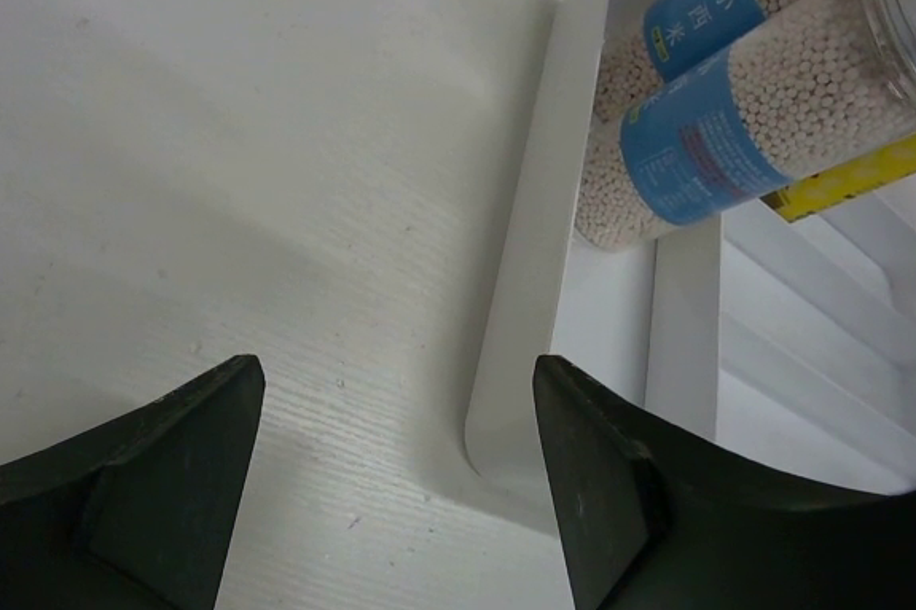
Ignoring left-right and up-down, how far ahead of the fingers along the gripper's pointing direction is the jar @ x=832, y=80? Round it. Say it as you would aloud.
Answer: Ten centimetres
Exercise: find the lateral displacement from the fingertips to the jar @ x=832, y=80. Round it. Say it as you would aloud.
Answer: Right by fourteen centimetres
